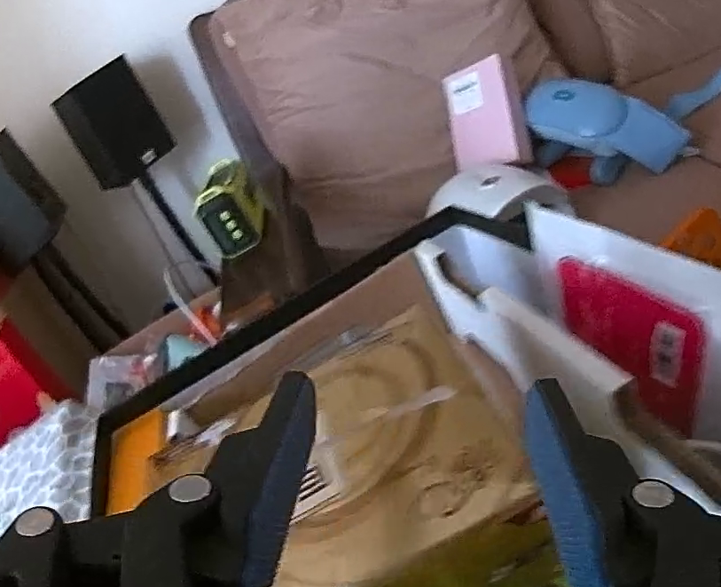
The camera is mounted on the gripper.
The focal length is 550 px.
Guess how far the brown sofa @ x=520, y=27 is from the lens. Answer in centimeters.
The camera is 85.9 centimeters from the brown sofa @ x=520, y=27.
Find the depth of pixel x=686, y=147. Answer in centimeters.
Depth: 66.4 centimeters.
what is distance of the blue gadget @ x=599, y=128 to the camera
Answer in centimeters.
Approximately 67.3 centimeters.
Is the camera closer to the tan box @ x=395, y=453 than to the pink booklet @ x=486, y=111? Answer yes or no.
Yes.
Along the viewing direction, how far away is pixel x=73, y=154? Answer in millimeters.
I'd say 1086 millimeters.
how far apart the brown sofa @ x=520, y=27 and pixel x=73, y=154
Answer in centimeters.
I'd say 97.4 centimeters.
